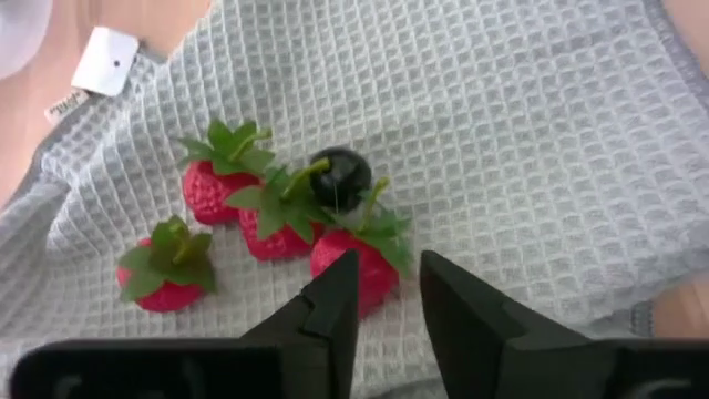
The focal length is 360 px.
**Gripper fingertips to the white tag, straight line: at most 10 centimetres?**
no

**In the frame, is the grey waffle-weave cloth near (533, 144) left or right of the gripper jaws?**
right

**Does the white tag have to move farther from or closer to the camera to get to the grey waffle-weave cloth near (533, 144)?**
closer

